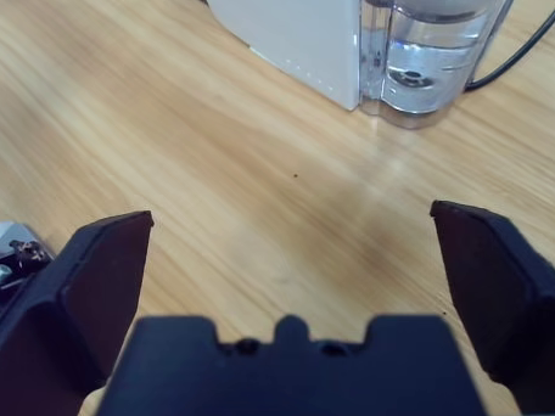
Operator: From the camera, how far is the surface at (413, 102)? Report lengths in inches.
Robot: 10.9
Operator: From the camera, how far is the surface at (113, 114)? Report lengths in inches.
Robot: 14.8
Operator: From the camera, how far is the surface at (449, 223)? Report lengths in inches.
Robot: 4.2
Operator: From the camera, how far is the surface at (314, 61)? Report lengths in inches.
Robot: 11.6
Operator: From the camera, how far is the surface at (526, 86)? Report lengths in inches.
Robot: 11.6
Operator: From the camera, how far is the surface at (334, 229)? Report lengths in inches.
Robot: 11.6
